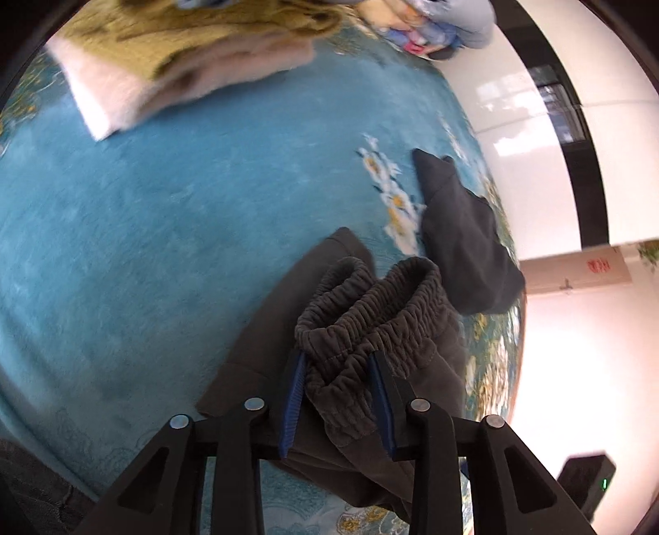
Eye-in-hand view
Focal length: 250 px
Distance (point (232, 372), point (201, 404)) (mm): 32
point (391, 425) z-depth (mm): 70
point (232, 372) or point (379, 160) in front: point (232, 372)
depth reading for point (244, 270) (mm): 180
